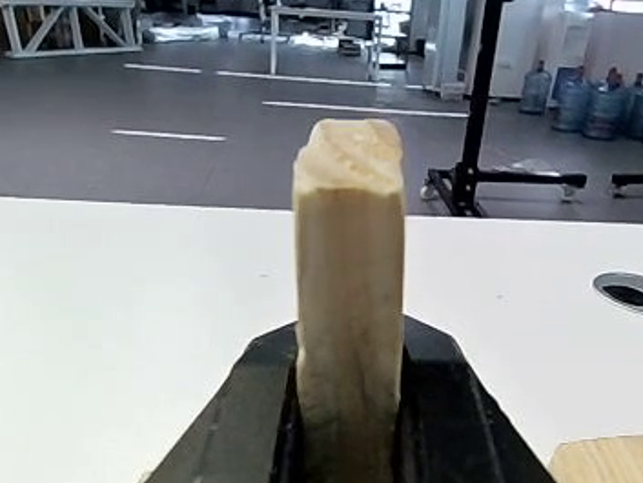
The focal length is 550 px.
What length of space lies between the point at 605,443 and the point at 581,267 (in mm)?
248

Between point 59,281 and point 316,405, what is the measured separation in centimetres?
31.6

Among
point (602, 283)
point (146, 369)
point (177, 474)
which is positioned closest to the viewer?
point (177, 474)

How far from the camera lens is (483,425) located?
2.47 inches

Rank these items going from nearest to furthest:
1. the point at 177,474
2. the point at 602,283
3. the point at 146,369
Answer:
the point at 177,474, the point at 146,369, the point at 602,283

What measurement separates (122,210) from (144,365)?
0.20 m

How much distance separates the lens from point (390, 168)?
0.213ft

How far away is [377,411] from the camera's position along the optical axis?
0.07 m

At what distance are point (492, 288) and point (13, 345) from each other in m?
0.27

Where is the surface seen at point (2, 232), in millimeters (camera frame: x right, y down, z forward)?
(-217, -5, 401)

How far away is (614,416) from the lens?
0.24 metres

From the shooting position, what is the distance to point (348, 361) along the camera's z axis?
0.211ft

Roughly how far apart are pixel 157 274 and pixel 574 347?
251 millimetres

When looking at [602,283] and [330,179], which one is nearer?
[330,179]

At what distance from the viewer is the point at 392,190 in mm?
61

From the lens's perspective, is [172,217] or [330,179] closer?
[330,179]

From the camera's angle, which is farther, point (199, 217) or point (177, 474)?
point (199, 217)

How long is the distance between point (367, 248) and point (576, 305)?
0.32 meters

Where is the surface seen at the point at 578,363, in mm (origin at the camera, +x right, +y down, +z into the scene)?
(136, 65, 279)

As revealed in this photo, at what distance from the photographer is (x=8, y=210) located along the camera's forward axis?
1.428ft

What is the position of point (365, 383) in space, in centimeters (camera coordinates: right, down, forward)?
(0.5, 1.7, 6.5)

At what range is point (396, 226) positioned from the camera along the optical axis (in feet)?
0.20

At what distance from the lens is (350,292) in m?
0.06
